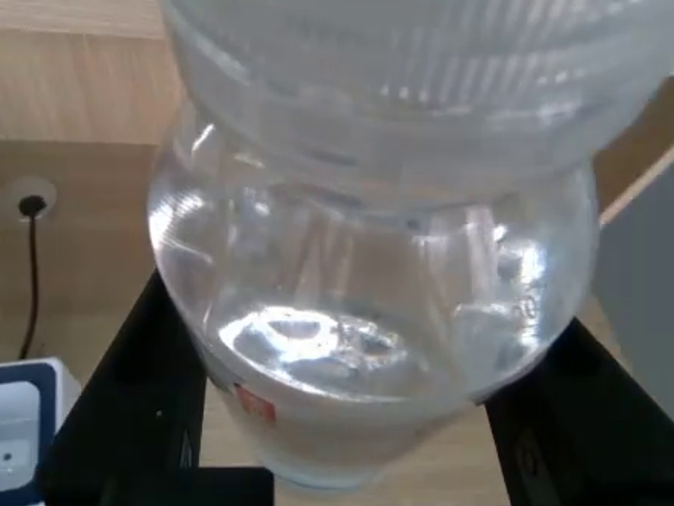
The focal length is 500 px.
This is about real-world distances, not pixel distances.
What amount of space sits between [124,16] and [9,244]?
279 millimetres

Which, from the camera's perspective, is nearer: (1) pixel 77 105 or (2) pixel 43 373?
(2) pixel 43 373

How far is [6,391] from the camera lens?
0.979ft

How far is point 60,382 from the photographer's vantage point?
1.049 ft

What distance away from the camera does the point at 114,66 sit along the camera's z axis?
0.435m

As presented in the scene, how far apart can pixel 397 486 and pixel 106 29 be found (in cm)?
37.7

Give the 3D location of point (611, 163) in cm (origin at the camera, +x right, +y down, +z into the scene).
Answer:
(25.3, -8.3, 48.8)

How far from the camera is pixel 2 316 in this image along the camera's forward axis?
38.8cm

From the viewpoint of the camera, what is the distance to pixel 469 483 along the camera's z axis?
418mm

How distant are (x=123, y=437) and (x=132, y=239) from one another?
414mm

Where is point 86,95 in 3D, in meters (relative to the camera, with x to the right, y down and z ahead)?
(-0.239, -0.150, 0.456)

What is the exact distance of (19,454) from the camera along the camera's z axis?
28.6 cm

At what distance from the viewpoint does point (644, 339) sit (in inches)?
59.02

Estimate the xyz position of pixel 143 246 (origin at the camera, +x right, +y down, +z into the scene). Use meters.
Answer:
(-0.180, -0.006, 0.452)

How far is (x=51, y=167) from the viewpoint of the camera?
1.550ft

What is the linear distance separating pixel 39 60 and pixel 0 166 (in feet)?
0.384

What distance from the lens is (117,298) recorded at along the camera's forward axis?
16.49 inches

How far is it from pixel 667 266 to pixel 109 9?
1.834 meters

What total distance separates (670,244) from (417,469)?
166.3 cm
